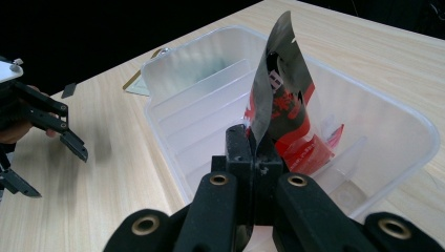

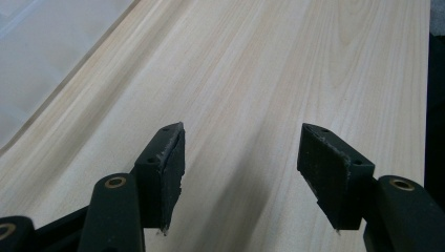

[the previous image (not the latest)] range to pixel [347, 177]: 199 mm
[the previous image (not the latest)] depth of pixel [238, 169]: 75 mm
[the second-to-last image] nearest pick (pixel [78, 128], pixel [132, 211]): pixel [132, 211]
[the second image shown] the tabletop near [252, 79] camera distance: 152 mm
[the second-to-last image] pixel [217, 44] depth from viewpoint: 280 mm
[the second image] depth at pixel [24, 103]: 108 mm
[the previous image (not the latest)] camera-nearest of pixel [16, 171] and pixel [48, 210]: pixel [48, 210]
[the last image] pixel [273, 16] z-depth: 177 mm
